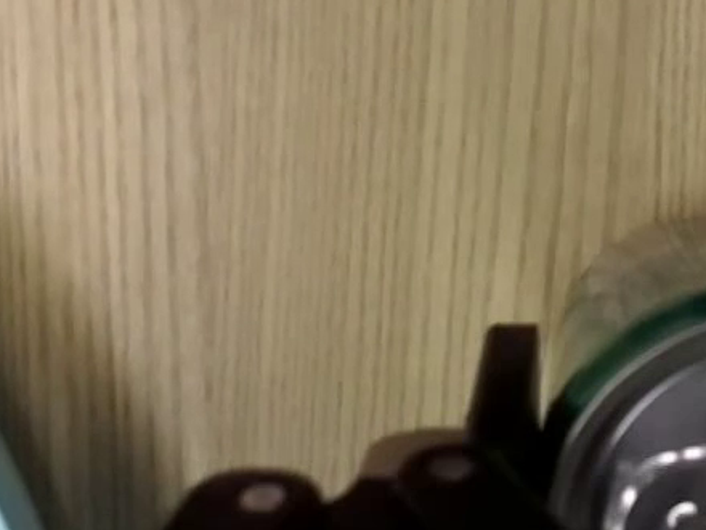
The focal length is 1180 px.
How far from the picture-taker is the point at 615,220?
0.755ft

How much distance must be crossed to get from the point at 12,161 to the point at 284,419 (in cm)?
7.8

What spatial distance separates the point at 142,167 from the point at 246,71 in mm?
30

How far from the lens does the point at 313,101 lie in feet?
0.79

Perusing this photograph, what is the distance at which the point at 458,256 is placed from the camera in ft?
0.78

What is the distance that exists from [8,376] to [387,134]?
0.10 m

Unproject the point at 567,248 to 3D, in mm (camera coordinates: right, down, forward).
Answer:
(43, -3, 233)

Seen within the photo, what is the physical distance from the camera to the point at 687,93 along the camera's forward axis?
0.22 meters

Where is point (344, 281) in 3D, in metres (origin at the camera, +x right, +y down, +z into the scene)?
(-0.001, 0.003, 0.245)

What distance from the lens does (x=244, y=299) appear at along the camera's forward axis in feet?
0.82

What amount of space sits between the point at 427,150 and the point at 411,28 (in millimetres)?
24

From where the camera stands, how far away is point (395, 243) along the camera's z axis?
0.793 feet

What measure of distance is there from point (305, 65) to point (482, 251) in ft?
0.17

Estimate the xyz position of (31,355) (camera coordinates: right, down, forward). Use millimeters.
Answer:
(-67, 19, 264)

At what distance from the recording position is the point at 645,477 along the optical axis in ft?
0.46

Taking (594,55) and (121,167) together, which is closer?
(594,55)

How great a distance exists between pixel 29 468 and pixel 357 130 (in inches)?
4.07

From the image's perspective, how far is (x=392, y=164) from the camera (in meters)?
0.24

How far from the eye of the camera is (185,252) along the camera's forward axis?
0.828 feet
